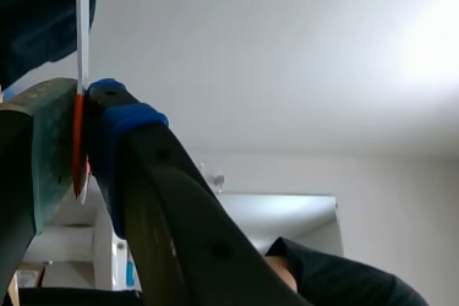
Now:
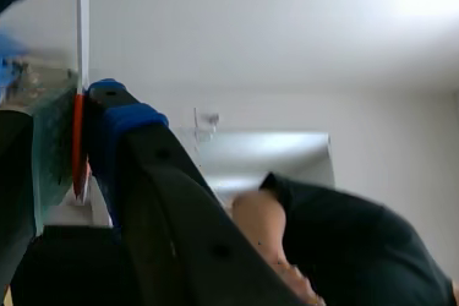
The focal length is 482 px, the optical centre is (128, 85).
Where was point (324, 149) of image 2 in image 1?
[332, 213]
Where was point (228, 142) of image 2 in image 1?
[233, 204]
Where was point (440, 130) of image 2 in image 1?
[449, 197]
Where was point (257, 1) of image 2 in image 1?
[262, 66]
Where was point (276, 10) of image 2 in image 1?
[281, 74]
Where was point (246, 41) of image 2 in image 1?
[252, 103]
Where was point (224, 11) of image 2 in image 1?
[230, 74]
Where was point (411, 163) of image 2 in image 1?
[422, 230]
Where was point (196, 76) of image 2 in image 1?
[202, 137]
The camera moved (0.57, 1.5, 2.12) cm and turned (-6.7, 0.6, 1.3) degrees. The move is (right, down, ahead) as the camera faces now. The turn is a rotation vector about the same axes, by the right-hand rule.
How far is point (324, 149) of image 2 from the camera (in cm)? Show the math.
In image 1: (332, 213)
Lens distortion: small
Without the rotation = (332, 213) rotated by (6.7, -0.6, -1.3) degrees = (324, 149)
Parallax in x = 324 - 324 = 0 px, too small to triangulate
Depth ≈ 246.5 cm
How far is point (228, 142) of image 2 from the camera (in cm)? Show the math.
In image 1: (233, 204)
Lens distortion: small
Without the rotation = (233, 204) rotated by (6.7, -0.6, -1.3) degrees = (228, 143)
Parallax in y = 143 - 142 = 1 px, too small to triangulate
Depth ≈ 259.4 cm
